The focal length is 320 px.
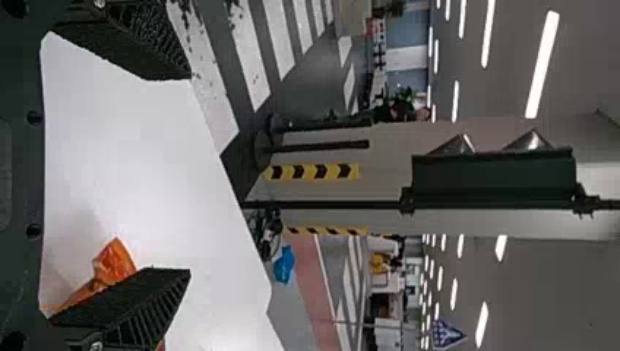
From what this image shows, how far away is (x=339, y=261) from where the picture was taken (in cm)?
593.6

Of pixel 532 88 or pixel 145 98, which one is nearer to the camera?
pixel 145 98

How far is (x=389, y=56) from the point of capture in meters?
13.598

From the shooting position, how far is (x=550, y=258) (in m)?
3.638

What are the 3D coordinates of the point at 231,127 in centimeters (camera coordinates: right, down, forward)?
(-54.1, -31.9, 219.1)

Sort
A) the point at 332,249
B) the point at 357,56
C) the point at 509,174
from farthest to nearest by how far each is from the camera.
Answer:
1. the point at 357,56
2. the point at 332,249
3. the point at 509,174

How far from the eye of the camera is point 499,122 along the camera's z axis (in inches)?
108.57

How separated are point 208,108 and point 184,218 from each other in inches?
59.96

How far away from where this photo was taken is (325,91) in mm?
5051

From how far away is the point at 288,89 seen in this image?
3.349m

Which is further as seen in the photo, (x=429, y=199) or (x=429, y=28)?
(x=429, y=28)

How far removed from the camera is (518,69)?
165.63 inches

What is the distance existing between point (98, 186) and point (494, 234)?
109.36 inches

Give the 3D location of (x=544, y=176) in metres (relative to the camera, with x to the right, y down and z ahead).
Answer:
(1.093, 0.010, 1.464)

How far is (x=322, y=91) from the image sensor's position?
16.078 feet

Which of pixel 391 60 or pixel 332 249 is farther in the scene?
pixel 391 60

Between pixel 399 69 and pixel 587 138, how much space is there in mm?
12408

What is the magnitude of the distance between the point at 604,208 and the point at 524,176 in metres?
0.334

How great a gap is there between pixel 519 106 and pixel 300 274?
3.602 m

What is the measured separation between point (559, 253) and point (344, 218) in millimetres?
2578

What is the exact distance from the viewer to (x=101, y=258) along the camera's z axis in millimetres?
371

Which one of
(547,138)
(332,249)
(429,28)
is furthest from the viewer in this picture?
(429,28)

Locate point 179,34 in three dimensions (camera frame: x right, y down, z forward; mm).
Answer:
(-689, -736, 1658)
